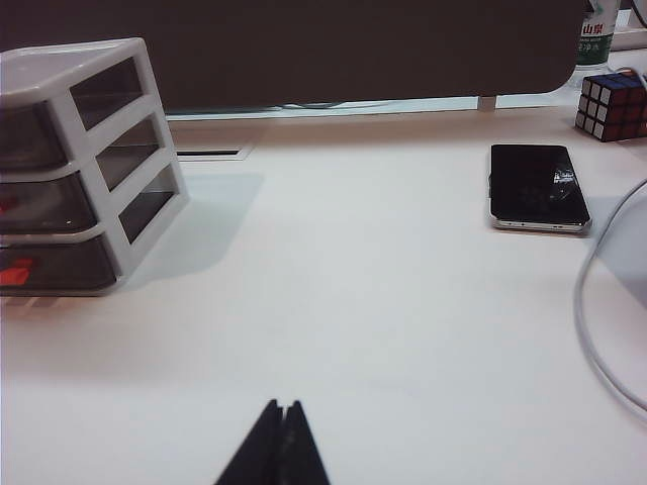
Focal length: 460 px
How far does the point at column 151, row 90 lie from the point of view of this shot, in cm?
That's 39.9 centimeters.
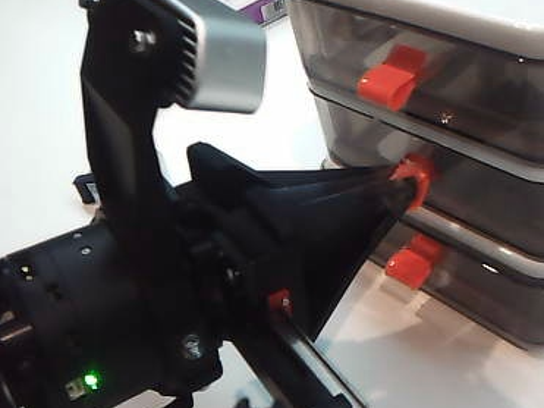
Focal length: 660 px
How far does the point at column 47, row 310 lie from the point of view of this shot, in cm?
That's 19.3 centimeters.
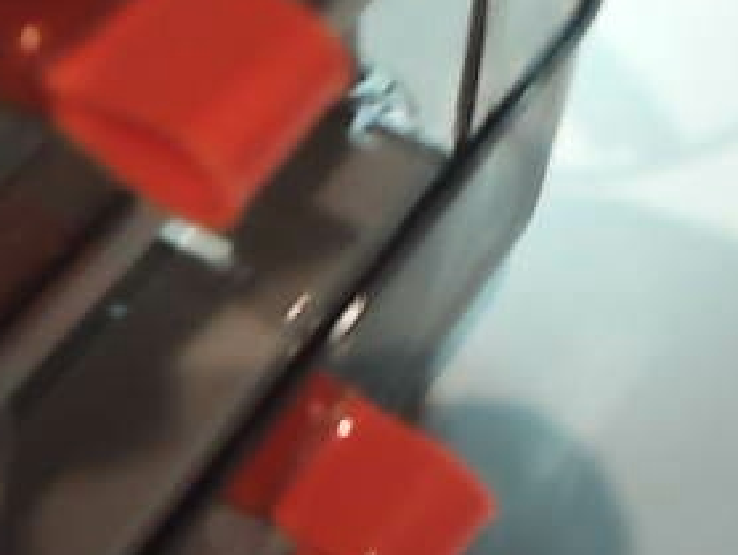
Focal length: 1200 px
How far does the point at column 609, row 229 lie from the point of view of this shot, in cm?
That's 23.4 centimeters.
